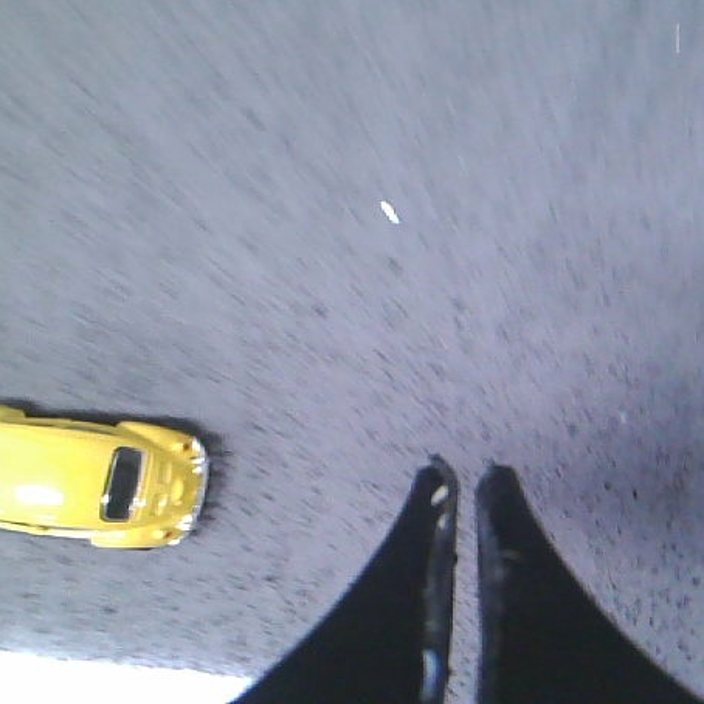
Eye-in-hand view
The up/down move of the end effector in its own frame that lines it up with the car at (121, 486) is 84mm down.
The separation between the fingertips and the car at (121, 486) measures 205mm.
